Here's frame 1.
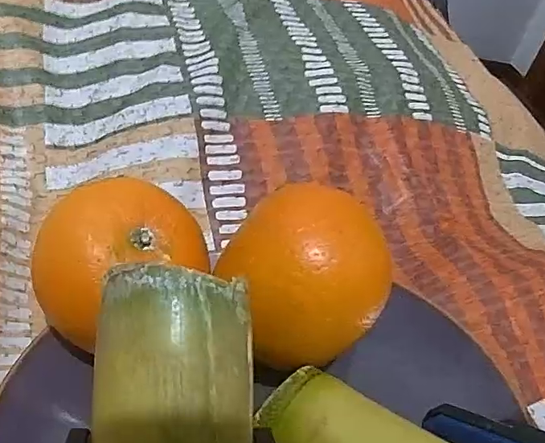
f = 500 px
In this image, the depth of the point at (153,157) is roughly 22.6 cm.
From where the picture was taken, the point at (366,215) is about 17.5 cm away.
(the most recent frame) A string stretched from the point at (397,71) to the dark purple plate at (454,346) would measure 18.7 cm.
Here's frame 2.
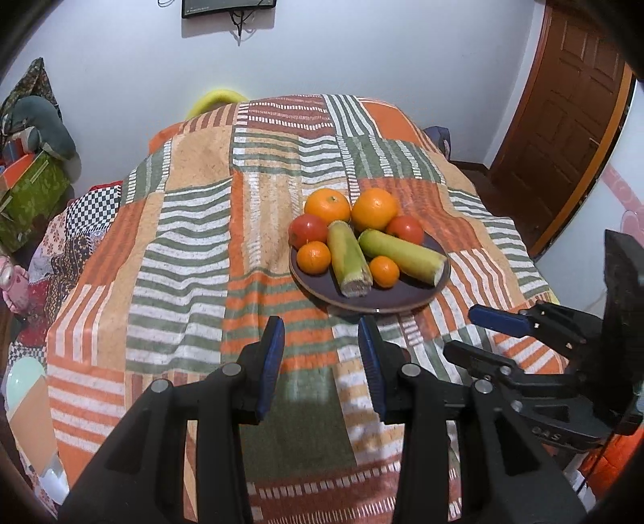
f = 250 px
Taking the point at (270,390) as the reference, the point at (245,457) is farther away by 6.4 cm.
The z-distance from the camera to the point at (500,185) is 167.4 cm.
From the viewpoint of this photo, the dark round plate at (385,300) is 24.6 cm away.
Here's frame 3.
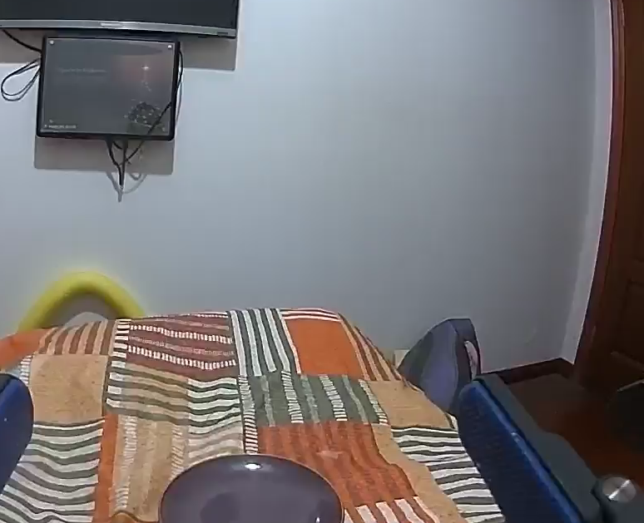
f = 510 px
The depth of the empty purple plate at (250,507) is 51.1 cm.
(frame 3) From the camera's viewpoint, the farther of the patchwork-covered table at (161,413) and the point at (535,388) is the point at (535,388).
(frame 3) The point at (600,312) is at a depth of 212.7 cm.
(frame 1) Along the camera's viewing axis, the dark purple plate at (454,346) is 18.8 cm out.
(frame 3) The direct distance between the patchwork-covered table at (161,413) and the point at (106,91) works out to 95.6 cm.
